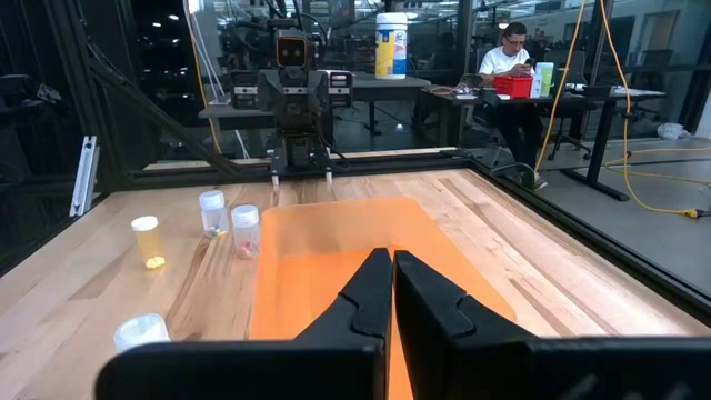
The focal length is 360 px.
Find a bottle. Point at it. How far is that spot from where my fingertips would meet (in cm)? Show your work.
Where the fingertips would meet: at (396, 262), depth: about 10.9 cm
Bottle: at (246, 212), depth: about 44.5 cm
Forward = object depth - fingertip depth = 44.5 - 10.9 = 33.6 cm
Right of the fingertips: about -15.3 cm
Down from the fingertips: about -0.4 cm
Total distance = sqrt(forward^2 + right^2 + down^2) = sqrt(33.6^2 + (-15.3)^2 + (-0.4)^2) = 36.9 cm
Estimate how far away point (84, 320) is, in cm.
34.9
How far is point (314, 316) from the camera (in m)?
0.358
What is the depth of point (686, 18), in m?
3.276
